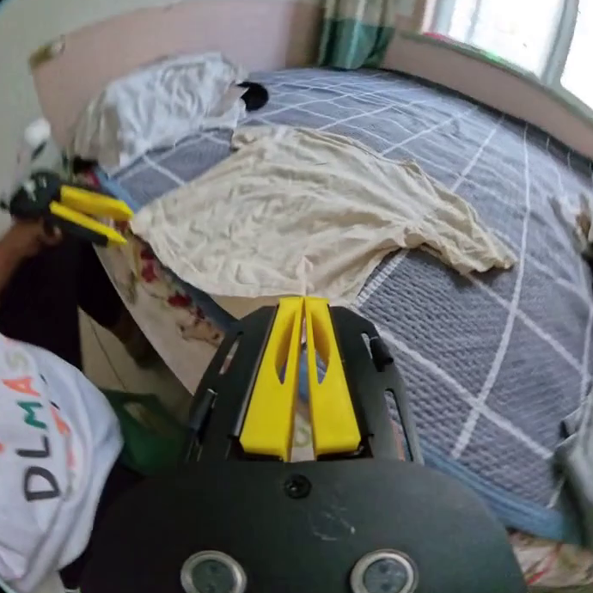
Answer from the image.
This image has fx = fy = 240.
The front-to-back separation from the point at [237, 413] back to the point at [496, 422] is 4.8 inches.
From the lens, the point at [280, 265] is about 11.8 inches away.
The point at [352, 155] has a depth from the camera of 18.6 inches.
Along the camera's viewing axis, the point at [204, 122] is 21.8 inches out.
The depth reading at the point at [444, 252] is 12.1 inches.
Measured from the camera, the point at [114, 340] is 30.5 inches away.
